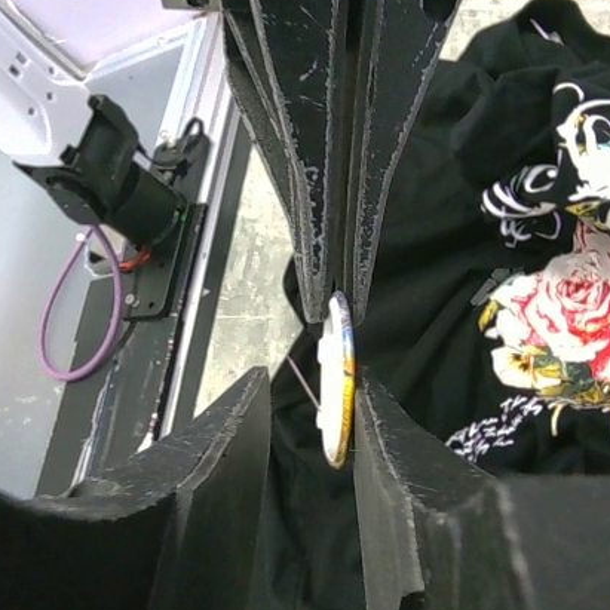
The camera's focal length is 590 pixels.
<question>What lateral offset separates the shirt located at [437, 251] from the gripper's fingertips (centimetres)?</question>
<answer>7.5 cm right.</answer>
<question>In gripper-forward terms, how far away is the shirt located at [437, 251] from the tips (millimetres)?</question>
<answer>About 196 mm.</answer>
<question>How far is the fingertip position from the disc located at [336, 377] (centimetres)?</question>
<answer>About 1.7 cm.</answer>
